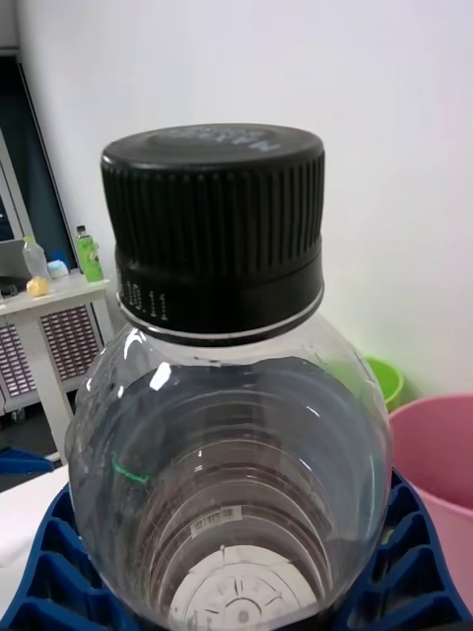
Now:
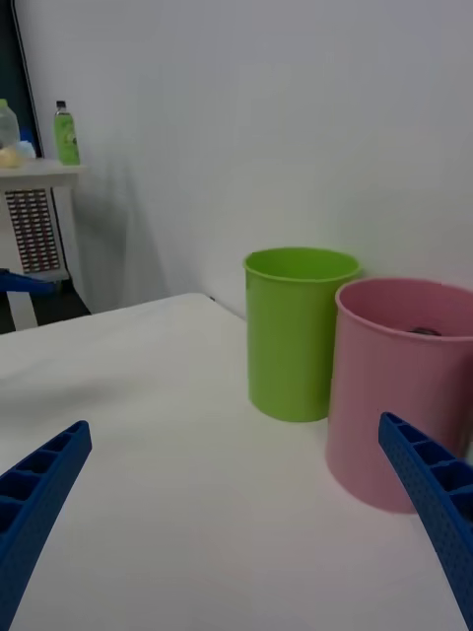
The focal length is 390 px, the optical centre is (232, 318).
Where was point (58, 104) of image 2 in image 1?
[78, 228]
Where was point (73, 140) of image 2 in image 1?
[95, 258]
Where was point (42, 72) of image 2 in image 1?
[70, 197]
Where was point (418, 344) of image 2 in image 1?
out of view
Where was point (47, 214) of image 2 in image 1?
[87, 318]
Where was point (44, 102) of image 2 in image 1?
[74, 221]
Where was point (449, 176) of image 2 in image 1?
out of view
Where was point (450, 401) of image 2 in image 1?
out of view
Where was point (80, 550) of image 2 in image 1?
out of view
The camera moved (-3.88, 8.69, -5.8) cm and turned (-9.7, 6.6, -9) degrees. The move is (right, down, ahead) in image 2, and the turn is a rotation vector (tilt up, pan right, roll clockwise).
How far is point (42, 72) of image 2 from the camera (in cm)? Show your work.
In image 1: (70, 197)
Lens distortion: too large to triangulate
Depth ≈ 225.0 cm
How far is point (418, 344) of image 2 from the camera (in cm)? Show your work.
In image 1: out of view, so can't triangulate
Depth ≈ 33.7 cm
